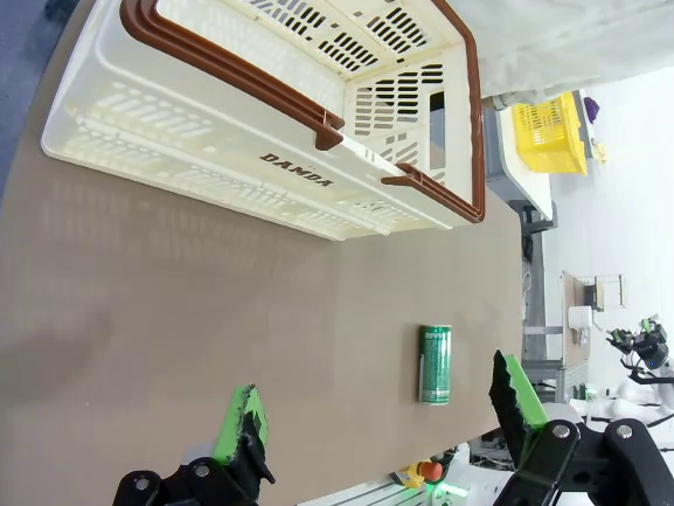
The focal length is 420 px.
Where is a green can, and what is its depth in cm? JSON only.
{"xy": [433, 389], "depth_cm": 66.0}
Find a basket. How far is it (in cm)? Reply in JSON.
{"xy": [297, 103], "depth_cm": 23.5}
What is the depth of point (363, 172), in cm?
32.3
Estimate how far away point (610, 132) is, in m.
3.873
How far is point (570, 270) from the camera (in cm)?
414.1
